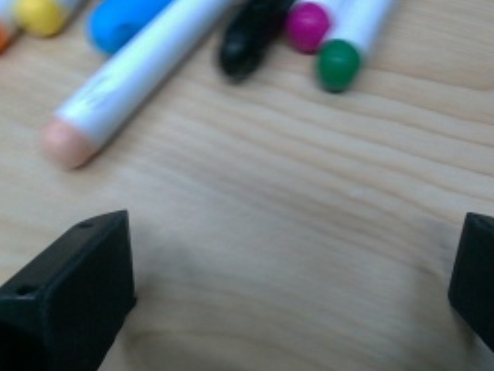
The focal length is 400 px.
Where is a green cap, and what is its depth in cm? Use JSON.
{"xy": [338, 56], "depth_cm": 12.4}
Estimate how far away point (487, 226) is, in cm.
8.0
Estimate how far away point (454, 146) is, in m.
0.124
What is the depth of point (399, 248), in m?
0.109
